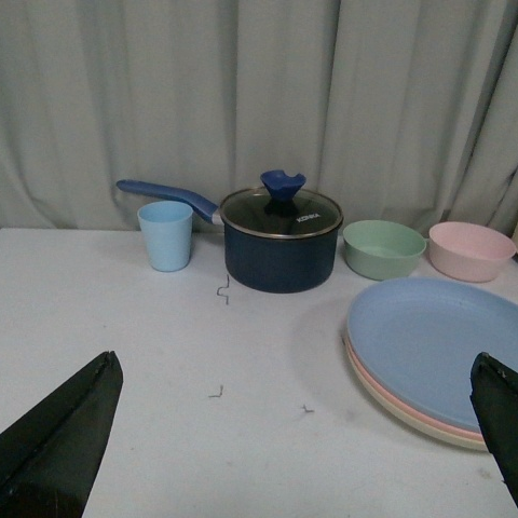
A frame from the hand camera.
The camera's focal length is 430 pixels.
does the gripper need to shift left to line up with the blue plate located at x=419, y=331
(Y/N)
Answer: N
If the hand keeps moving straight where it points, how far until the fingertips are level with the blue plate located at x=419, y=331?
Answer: Roughly 0.310 meters.
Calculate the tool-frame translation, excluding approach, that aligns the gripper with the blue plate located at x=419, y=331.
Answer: Right: 0.187 meters, down: 0.243 meters.
